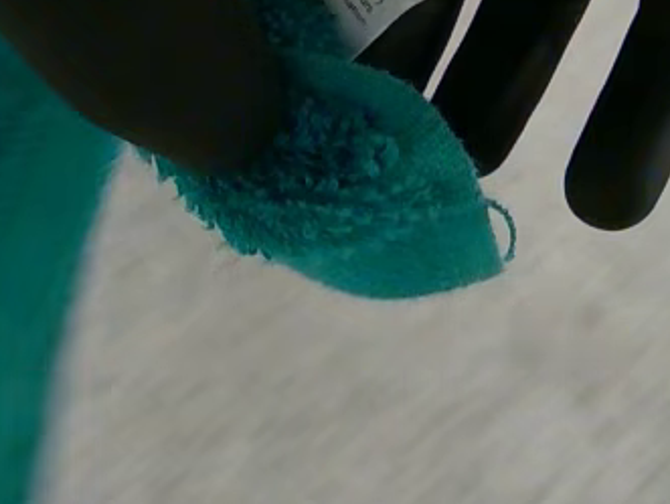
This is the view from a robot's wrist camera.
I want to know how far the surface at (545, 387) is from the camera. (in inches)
21.1 in
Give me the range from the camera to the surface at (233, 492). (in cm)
50.5 cm
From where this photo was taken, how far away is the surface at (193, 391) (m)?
0.513 m
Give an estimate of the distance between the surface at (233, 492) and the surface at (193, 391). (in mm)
67 mm
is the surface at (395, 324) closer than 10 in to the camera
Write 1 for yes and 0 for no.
0
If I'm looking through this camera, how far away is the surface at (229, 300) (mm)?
526 mm
